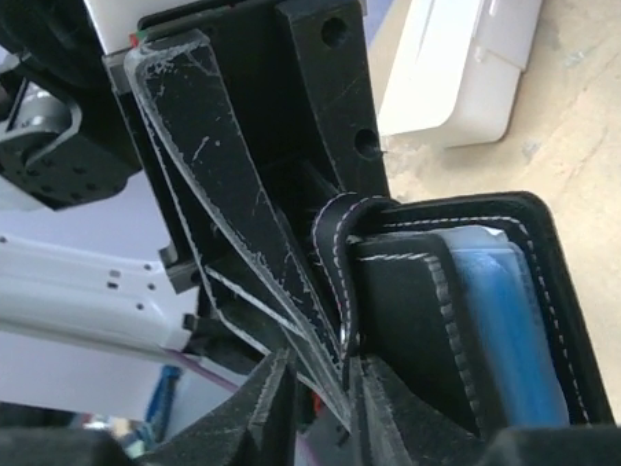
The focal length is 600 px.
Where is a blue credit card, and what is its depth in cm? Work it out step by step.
Pixel: (496, 274)
Opposite edges: (480, 336), (540, 314)
Apparent size = sqrt((540 - 480)**2 + (336 - 314)**2) = 64 px
Actual size ~ 1.2 cm
Distance from the camera = focal length * actual size / apparent size = 600 * 1.2 / 64 = 11.2 cm
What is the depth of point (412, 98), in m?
0.50
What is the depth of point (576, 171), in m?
0.39
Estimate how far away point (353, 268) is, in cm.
12.9
